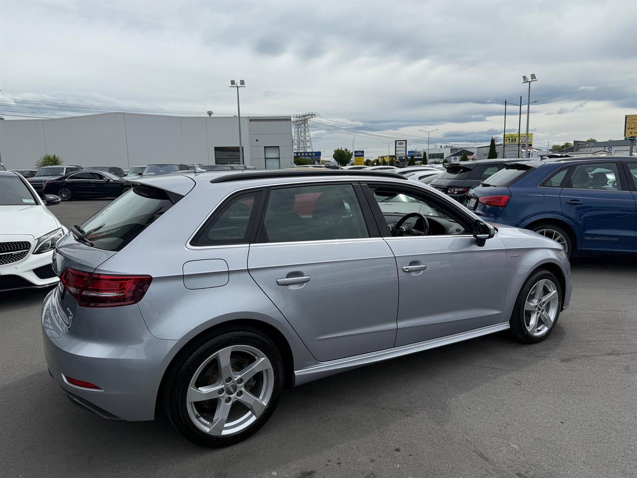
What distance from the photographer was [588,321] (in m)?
4.83

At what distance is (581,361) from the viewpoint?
3.89 meters

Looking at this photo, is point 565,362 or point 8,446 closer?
point 8,446

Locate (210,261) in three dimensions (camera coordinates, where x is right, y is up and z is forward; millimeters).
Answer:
(-618, -130, 2637)

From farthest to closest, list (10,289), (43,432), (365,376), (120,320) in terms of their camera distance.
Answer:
(10,289) > (365,376) > (43,432) > (120,320)

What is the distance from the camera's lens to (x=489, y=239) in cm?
383

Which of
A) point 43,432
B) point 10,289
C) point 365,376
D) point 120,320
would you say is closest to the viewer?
point 120,320

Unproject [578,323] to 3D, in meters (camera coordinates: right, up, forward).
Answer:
(2.69, -0.88, 4.76)

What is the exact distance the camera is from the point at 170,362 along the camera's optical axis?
2.55 metres

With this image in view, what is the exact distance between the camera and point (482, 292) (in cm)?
375

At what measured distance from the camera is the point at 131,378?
247 centimetres

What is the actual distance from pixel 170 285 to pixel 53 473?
1242 millimetres

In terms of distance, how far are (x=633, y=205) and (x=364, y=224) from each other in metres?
5.42

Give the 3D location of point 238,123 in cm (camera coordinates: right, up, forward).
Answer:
(-916, 1313, 5238)

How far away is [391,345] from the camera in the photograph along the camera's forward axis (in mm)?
3359

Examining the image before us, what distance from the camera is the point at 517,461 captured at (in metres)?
2.62

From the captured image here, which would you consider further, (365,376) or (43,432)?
(365,376)

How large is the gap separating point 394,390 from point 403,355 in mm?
281

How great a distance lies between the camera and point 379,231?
131 inches

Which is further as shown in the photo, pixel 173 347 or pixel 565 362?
pixel 565 362

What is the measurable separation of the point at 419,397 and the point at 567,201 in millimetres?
4801

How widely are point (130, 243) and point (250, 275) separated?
0.70 metres

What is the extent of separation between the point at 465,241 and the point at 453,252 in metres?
0.19
